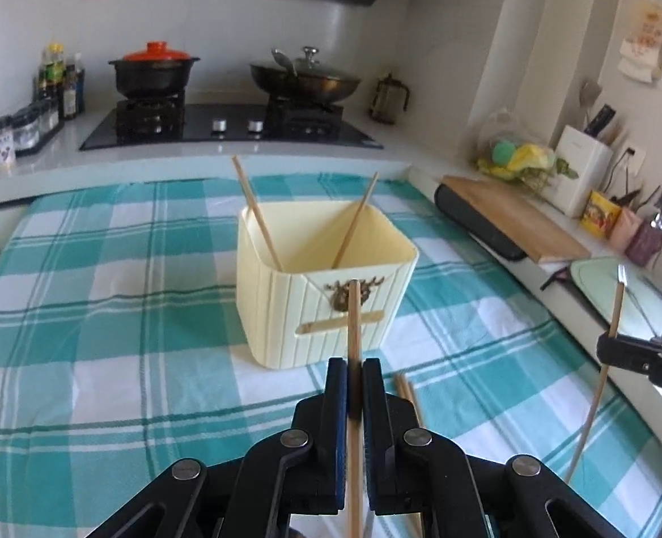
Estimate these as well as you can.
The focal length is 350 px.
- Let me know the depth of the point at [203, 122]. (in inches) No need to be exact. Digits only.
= 32
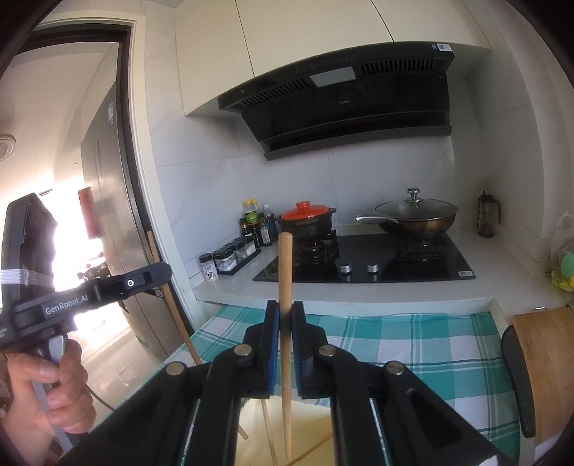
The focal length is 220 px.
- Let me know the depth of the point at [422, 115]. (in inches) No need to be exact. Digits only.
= 25
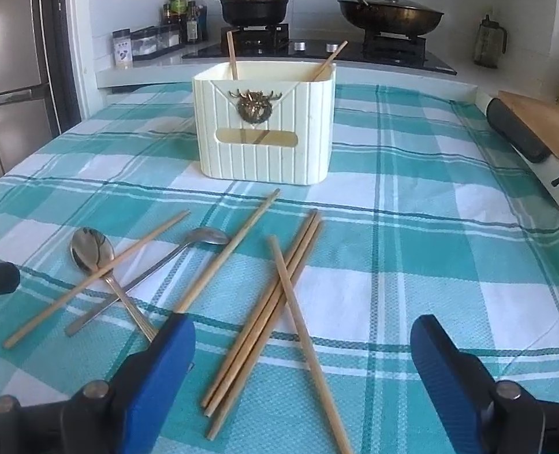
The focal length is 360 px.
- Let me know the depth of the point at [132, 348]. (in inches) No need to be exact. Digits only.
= 9
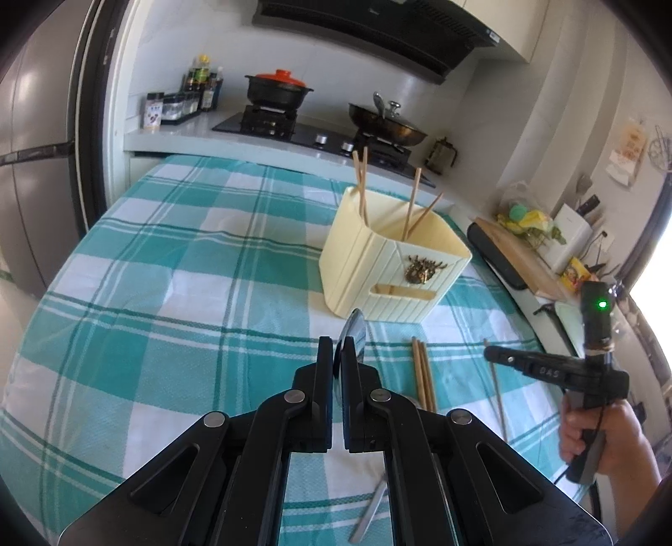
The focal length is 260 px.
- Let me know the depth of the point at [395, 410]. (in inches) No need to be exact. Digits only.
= 3
